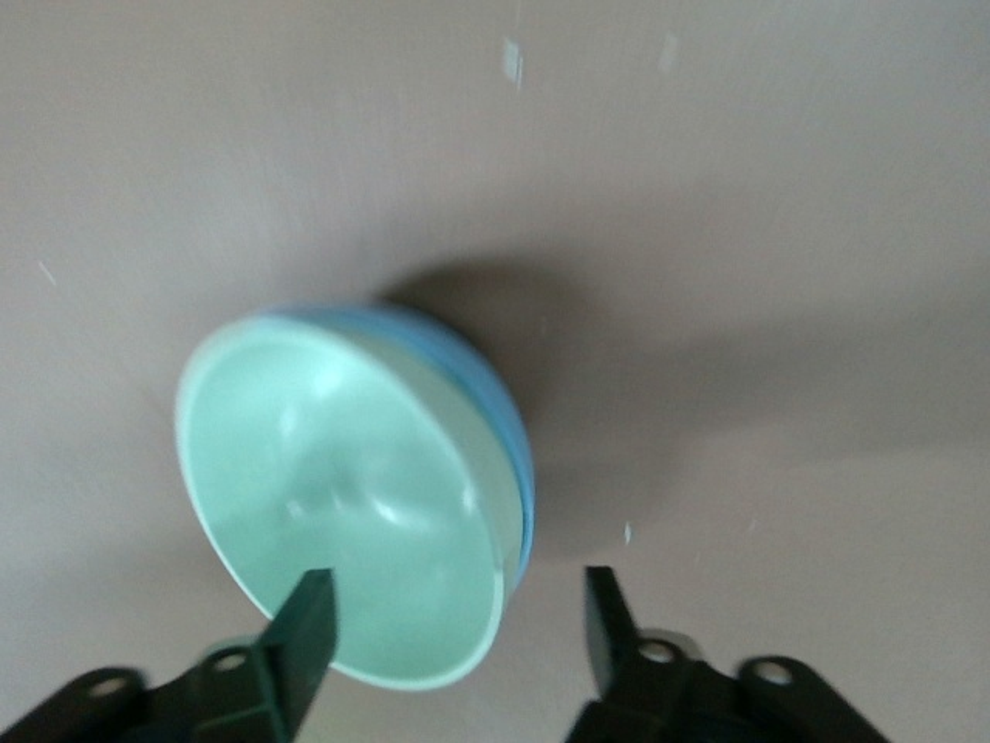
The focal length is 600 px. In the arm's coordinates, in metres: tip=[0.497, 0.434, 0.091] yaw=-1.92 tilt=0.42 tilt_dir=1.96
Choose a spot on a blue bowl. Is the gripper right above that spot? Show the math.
Blue bowl: pixel (508, 421)
Where the gripper would land: (540, 436)
Gap right in the picture ≈ -0.002 m
Gap up in the picture ≈ 0.025 m
Picture right, in the arm's axes = (cos(yaw), sin(yaw)) = (cos(-1.92), sin(-1.92)) = (-0.342, -0.940)
Picture up, in the arm's axes = (-sin(yaw), cos(yaw)) = (0.940, -0.342)
Move = gap right × picture right + gap up × picture up = -0.002 × (-0.342, -0.940) + 0.025 × (0.940, -0.342) = (0.024, -0.007) m
Goal = tip + move = (0.497, 0.434) + (0.024, -0.007) = (0.521, 0.427) m
Distance to move = √(0.024² + (-0.007)²) = 0.025 m
Lined up (within 0.02 m)? 0.025 ≥ 0.02, so no
